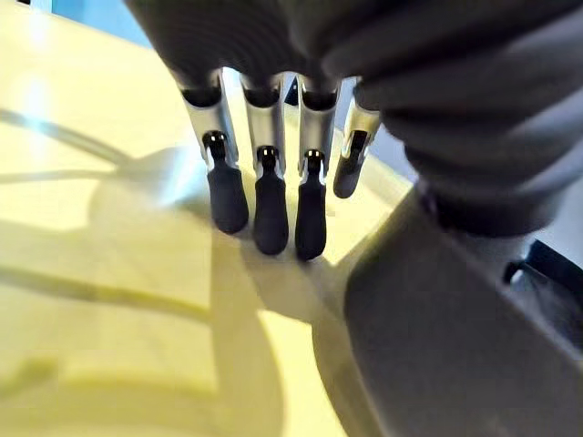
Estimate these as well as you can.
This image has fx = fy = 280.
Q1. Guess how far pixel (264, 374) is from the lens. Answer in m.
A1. It's 0.064 m away.

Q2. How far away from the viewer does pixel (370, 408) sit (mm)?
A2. Roughly 67 mm.

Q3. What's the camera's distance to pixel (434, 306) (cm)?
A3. Estimated at 6.2 cm.

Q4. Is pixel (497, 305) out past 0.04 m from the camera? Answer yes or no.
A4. yes

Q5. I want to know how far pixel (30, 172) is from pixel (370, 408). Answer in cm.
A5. Somewhere around 13.2 cm.

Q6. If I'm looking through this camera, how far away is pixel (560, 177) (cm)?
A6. Roughly 5.1 cm from the viewpoint.

